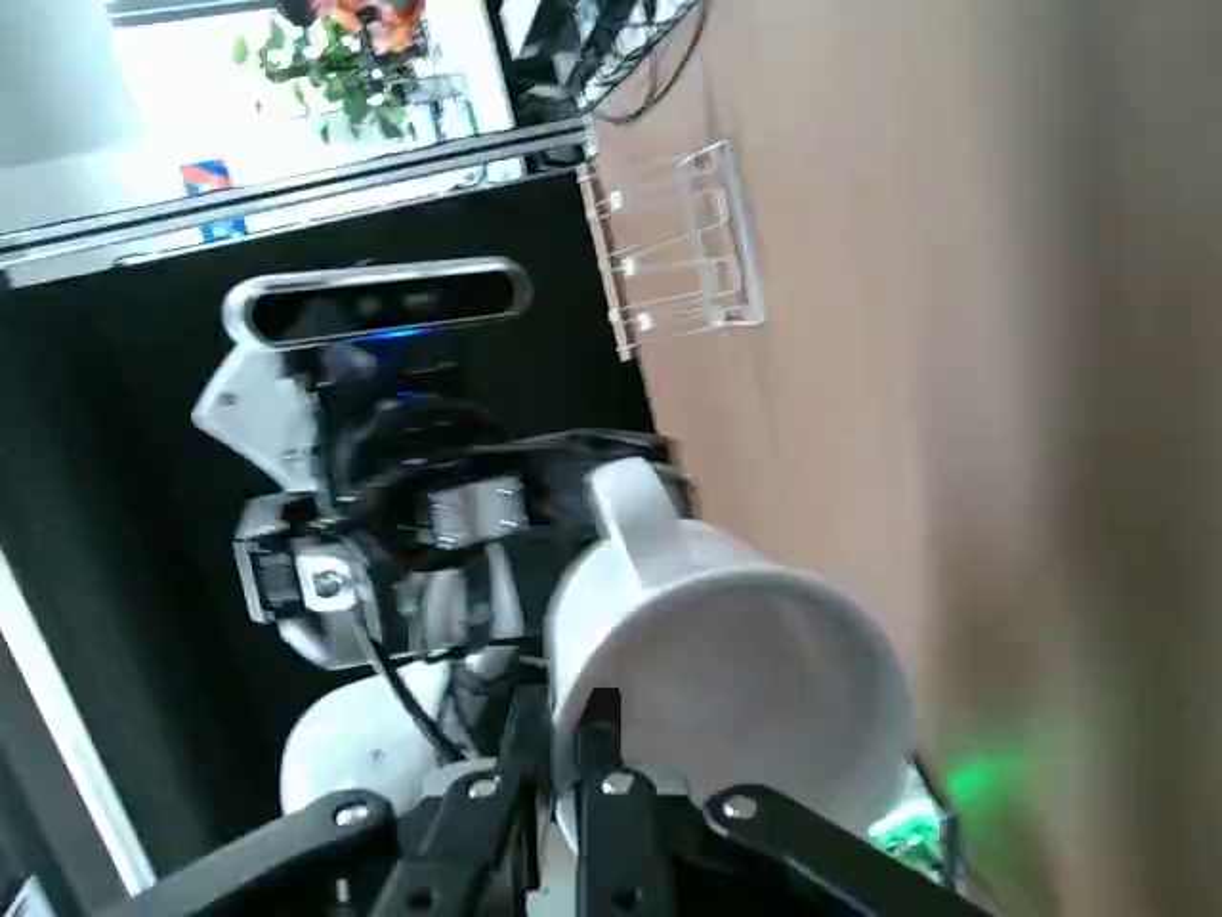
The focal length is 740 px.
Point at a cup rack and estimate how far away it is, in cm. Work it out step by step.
Position in the image: (684, 277)
Edge pixels: (657, 163), (694, 333)
Span in pixels = sqrt((694 - 657)^2 + (333 - 163)^2) = 174 px
Real span ≈ 26.1 cm
Distance from the camera = focal length * real span / span in pixels = 740 * 26.1 / 174 = 111.0 cm
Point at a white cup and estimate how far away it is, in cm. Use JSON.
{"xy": [753, 677], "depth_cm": 18.4}
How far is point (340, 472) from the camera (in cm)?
25.6
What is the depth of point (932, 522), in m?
0.748
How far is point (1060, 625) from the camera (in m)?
0.628
